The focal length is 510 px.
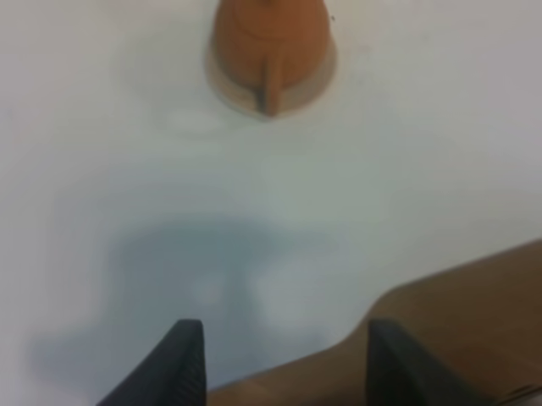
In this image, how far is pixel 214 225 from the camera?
1.212 ft

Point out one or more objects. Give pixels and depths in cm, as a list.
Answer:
- teapot (269, 38): 35.1 cm

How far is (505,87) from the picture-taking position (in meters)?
0.403

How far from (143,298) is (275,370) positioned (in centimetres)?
10.2

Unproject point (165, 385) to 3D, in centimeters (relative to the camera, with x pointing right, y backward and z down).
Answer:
(-1.9, -8.9, 3.1)

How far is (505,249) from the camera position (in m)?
0.364

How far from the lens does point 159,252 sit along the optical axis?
36.3 cm

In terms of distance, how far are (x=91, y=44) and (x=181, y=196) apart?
0.493 feet

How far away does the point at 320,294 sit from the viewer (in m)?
0.353

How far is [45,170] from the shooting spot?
382mm

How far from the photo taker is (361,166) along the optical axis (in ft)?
1.260

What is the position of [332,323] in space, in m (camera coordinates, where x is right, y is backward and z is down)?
(0.038, -0.347, 0.079)

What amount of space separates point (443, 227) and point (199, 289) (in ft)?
0.584

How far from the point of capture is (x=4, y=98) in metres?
0.400

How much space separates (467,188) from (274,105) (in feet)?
0.506
